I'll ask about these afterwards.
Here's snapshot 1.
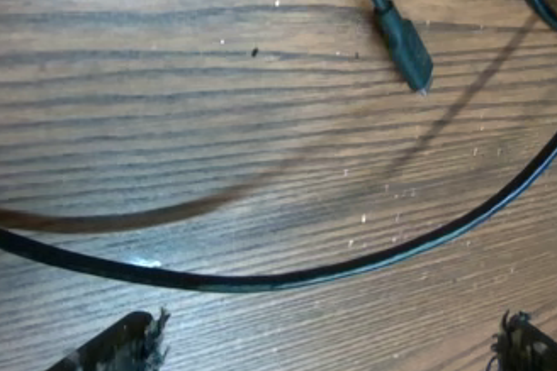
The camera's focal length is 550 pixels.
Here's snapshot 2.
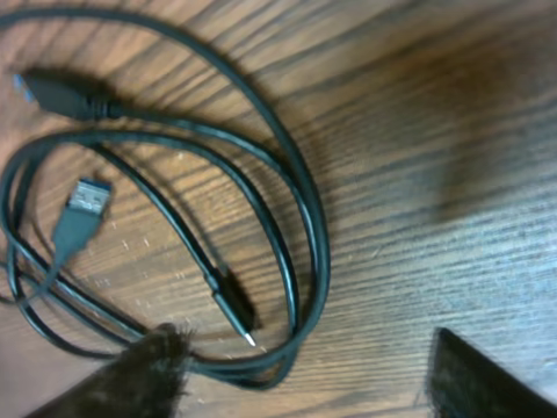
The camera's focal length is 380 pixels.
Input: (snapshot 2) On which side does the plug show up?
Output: Left
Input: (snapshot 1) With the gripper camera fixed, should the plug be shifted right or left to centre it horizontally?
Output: Left
